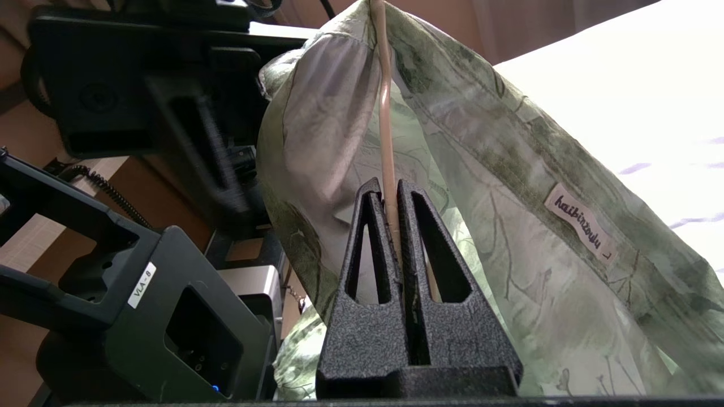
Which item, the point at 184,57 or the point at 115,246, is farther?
the point at 115,246

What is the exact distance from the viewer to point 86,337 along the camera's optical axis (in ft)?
0.85

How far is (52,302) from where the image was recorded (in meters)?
0.24

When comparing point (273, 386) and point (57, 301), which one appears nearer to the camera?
point (57, 301)

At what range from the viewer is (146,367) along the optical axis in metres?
0.29

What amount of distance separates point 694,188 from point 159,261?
1.832ft

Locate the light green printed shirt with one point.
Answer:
(509, 170)

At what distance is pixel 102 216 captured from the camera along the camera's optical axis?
30.0 centimetres

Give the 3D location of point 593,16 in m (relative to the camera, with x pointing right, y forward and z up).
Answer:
(0.926, 1.408, 0.753)

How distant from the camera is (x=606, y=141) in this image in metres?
0.50

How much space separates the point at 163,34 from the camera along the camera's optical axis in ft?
0.42

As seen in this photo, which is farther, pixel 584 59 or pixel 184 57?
pixel 584 59

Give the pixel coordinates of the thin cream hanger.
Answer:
(386, 113)

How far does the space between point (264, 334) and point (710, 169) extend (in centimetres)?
58.4

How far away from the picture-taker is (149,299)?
301 mm

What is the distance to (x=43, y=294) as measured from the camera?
24.2cm

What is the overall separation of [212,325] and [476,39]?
1457 millimetres

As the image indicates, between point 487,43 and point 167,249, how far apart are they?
4.928 feet

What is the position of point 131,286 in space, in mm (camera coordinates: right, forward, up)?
(-185, 288, -66)
